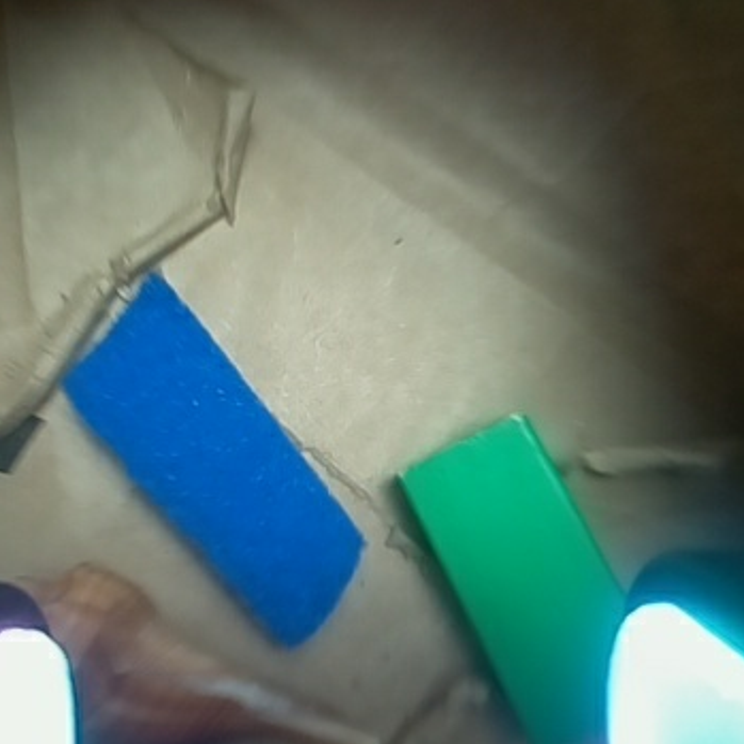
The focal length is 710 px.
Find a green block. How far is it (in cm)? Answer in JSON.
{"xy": [516, 563], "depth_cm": 14.1}
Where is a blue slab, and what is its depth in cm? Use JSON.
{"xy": [216, 457], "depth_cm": 13.6}
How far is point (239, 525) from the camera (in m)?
0.135
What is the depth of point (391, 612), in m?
0.152
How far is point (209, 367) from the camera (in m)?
0.139
